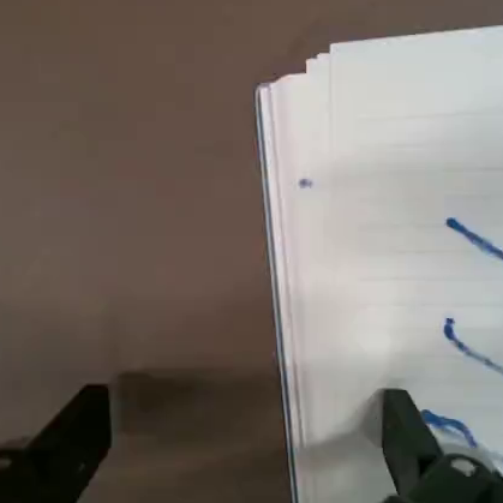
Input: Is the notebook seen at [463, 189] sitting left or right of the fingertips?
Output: right
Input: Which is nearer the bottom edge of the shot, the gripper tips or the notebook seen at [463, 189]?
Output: the gripper tips
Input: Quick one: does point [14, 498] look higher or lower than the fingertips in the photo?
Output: lower
